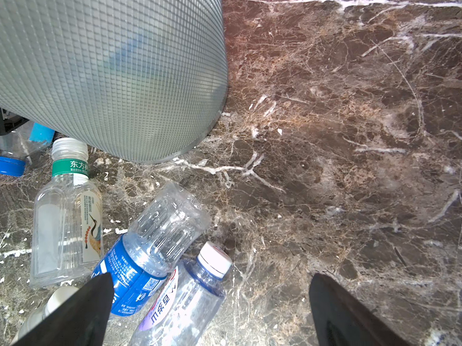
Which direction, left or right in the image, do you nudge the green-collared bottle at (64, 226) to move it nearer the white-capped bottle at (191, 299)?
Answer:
right
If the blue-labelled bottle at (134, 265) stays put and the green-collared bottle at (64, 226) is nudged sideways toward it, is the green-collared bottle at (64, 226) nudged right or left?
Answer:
right
